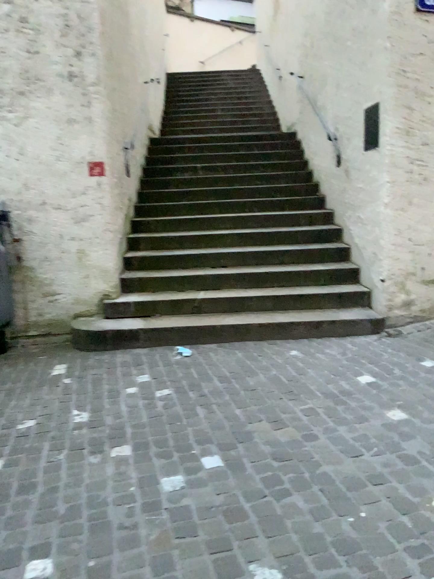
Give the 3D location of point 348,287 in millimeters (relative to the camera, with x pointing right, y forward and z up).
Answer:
(1255, 4543, -39)

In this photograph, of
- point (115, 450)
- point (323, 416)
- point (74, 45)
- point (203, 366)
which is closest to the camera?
point (115, 450)

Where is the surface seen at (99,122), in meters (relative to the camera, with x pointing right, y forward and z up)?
(-1.05, 4.30, 1.45)

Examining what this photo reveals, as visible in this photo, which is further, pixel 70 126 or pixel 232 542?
pixel 70 126

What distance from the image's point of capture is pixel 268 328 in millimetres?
4129

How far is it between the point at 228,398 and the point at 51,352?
180 centimetres

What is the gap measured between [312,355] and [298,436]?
3.92 ft

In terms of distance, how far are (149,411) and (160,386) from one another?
0.35m

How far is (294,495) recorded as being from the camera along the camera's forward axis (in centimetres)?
209

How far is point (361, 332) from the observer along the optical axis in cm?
402

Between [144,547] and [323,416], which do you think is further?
[323,416]

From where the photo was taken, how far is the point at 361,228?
184 inches

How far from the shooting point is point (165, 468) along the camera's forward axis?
2.33 metres

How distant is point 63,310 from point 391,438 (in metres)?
3.10

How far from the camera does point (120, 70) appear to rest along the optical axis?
15.1ft

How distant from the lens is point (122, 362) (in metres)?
3.73

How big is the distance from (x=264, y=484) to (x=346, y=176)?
3596 mm

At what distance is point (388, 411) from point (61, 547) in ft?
6.05

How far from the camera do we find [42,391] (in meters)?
3.30

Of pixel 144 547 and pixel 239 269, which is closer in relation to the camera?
pixel 144 547

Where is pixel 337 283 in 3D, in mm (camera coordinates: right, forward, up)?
(1173, 4645, 4)

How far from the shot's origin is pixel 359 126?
4.52m

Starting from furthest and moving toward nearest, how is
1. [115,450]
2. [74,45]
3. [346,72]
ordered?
1. [346,72]
2. [74,45]
3. [115,450]
